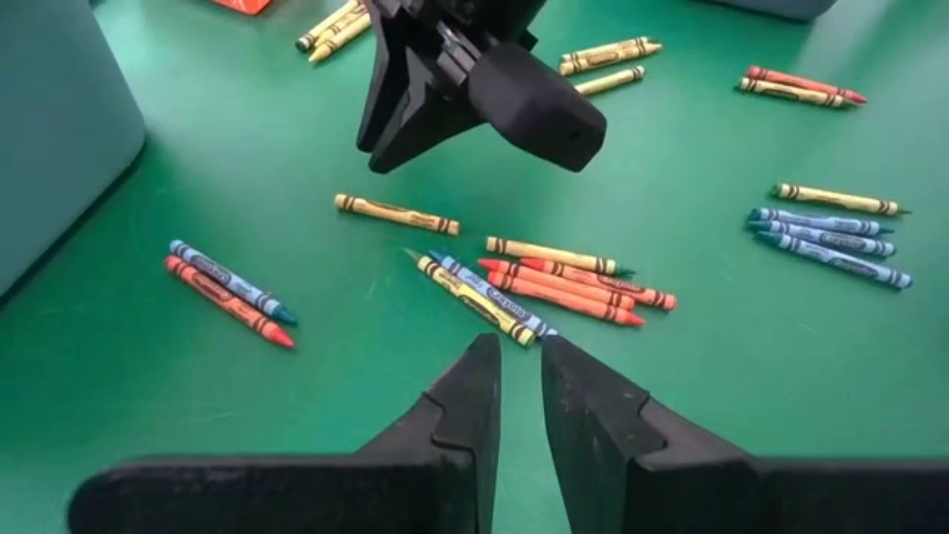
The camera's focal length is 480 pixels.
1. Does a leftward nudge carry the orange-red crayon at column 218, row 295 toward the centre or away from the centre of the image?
away from the centre
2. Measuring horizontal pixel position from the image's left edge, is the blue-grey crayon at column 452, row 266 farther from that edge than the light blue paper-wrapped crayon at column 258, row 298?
yes
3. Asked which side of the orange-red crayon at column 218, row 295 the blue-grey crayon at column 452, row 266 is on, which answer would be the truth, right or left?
right
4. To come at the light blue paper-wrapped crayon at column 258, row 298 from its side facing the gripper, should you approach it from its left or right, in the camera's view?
right
